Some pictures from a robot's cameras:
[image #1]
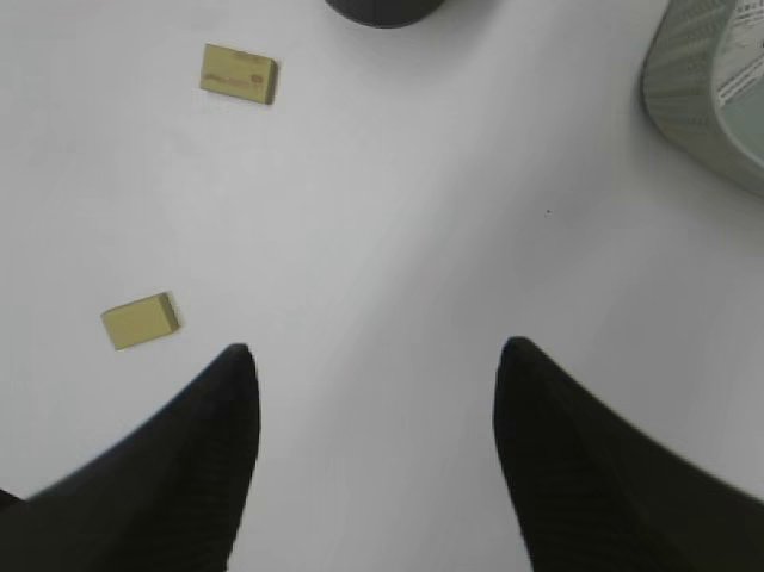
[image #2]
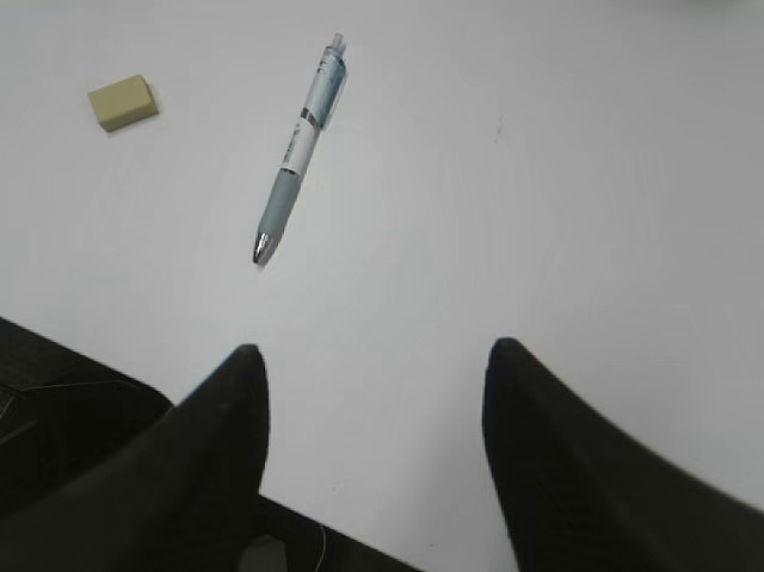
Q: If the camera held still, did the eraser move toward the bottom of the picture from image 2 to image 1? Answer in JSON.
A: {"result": "yes"}
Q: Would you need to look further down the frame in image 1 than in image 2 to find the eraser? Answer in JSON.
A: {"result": "yes"}
